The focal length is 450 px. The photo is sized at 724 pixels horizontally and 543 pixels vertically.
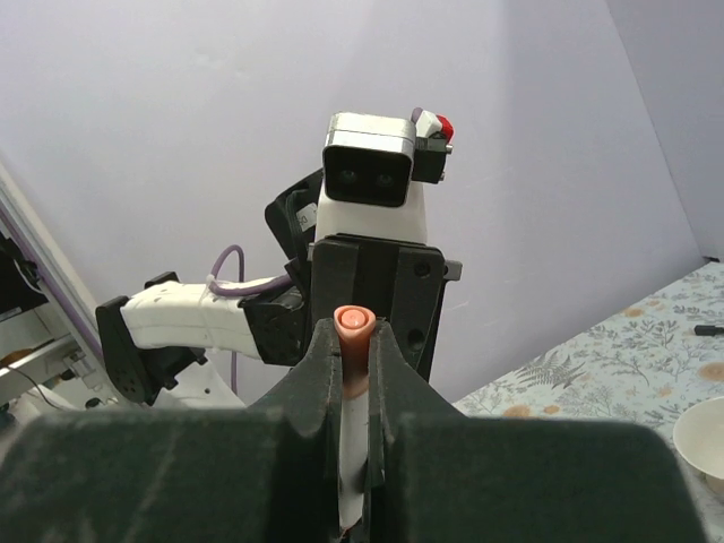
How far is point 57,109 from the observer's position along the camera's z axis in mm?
680

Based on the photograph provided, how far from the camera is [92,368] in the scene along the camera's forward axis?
90.1cm

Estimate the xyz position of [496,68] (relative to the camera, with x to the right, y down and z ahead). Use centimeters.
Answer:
(22.9, -35.6, 75.5)

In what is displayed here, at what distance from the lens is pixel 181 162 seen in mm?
715

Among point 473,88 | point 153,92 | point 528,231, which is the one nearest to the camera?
point 153,92

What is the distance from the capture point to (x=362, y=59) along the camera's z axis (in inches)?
28.52

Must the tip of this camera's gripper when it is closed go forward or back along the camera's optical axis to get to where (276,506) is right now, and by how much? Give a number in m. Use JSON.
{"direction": "back", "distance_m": 0.112}

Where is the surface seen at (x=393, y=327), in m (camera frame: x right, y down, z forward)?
(0.014, 0.024, 0.206)

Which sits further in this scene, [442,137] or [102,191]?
[102,191]

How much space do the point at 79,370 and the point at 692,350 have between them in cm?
108.3

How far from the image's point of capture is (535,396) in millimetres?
697

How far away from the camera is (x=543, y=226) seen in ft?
2.648

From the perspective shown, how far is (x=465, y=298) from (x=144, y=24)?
0.690 metres

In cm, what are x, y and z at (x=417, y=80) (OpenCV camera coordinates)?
(9.3, -32.8, 74.2)

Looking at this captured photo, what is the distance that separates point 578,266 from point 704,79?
0.343m

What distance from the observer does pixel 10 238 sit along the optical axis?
67.5 centimetres

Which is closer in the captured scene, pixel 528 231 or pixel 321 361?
pixel 321 361

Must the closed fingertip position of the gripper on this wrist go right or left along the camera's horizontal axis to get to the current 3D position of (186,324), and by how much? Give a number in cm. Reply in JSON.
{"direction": "left", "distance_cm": 16.7}

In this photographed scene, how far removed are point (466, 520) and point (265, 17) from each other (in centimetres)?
80.7

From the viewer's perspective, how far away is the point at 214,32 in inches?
27.16

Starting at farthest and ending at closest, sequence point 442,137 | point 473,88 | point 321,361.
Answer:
point 473,88 → point 442,137 → point 321,361

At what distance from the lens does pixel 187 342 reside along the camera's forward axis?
0.432m

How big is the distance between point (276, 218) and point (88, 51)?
1.930 ft

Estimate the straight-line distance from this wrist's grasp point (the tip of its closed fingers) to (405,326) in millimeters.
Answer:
60

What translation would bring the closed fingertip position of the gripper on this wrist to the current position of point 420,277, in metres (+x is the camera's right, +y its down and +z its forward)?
(0.028, -0.019, 0.060)

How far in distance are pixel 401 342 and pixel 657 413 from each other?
513mm

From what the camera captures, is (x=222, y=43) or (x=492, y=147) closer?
(x=222, y=43)
